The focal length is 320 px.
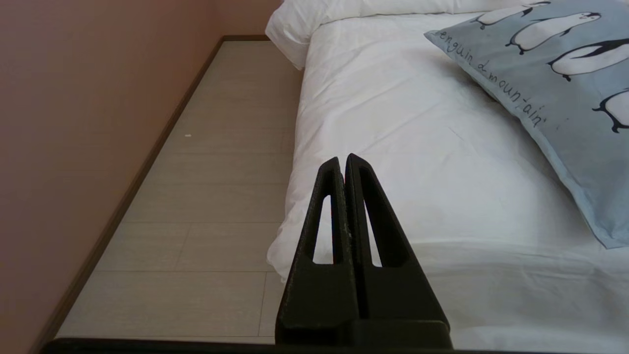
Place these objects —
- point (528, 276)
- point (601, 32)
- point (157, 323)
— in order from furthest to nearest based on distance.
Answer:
point (157, 323) > point (601, 32) > point (528, 276)

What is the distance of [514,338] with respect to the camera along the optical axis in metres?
0.520

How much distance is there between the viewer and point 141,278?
1002 mm

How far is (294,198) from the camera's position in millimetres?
495

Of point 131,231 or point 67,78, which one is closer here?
point 67,78

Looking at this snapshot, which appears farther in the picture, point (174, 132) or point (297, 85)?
point (297, 85)

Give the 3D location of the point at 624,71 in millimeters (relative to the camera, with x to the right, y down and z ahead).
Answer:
(415, -145, 421)

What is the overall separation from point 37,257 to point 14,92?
431mm

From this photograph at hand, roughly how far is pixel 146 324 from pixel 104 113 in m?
0.724

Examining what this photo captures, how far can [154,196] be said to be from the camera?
4.121ft

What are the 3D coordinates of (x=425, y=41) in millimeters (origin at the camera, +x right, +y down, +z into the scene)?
(302, -380, 864)

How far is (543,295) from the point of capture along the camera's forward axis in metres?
0.462

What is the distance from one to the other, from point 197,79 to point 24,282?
4.643 ft

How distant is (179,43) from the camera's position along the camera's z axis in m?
1.694

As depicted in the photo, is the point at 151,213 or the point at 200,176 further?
the point at 200,176

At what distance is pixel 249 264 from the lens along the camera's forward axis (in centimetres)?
103.3

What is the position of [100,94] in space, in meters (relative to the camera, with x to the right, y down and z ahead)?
(-0.741, -0.296, 1.084)

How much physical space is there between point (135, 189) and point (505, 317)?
129.0cm

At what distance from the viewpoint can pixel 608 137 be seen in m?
0.384

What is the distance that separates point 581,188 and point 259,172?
1.120m

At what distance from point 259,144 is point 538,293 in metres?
1.236

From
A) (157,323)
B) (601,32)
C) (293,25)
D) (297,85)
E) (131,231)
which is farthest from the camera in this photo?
(297,85)

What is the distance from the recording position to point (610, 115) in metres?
0.395
